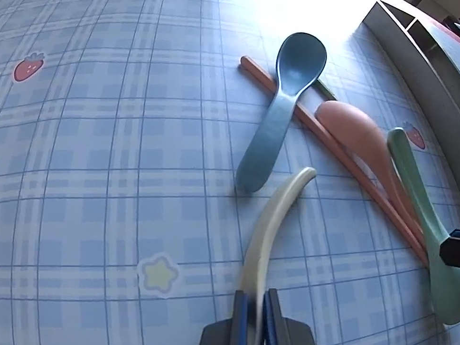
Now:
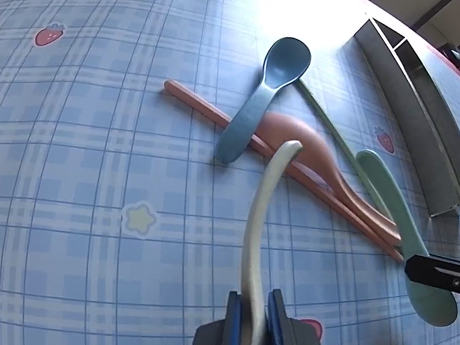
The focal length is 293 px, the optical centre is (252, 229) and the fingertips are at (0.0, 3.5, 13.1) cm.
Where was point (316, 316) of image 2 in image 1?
out of view
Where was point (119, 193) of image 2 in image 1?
[131, 247]
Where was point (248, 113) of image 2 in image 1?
[269, 131]
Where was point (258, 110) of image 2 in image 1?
[280, 125]
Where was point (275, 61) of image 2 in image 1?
[288, 62]
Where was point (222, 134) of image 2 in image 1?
[241, 158]
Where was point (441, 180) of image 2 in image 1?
out of view
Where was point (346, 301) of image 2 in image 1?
[394, 327]
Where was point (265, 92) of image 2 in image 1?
[284, 102]
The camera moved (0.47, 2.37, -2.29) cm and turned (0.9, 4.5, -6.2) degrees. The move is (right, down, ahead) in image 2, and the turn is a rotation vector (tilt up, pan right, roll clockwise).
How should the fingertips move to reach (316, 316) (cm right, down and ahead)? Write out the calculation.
Same point in image 1: out of view, so can't triangulate
Estimated depth ≈ 17.7 cm
Right of the camera ≈ 4.0 cm
Down from the camera ≈ 5.5 cm
From the fingertips = (right, down, depth) - fingertips = (4.0, 5.5, 17.7) - (0.0, 3.5, 13.1) = (4.0, 2.0, 4.6) cm
Would the fingertips close on that exact spot? no
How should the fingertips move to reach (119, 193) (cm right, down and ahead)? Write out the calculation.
Same point in image 1: (131, 247)
Lens distortion: too large to triangulate
Estimated depth ≈ 14.8 cm
Right of the camera ≈ -7.3 cm
Down from the camera ≈ -2.0 cm
From the fingertips = (right, down, depth) - fingertips = (-7.3, -2.0, 14.8) - (0.0, 3.5, 13.1) = (-7.3, -5.5, 1.7) cm
Would the fingertips close on that exact spot? no
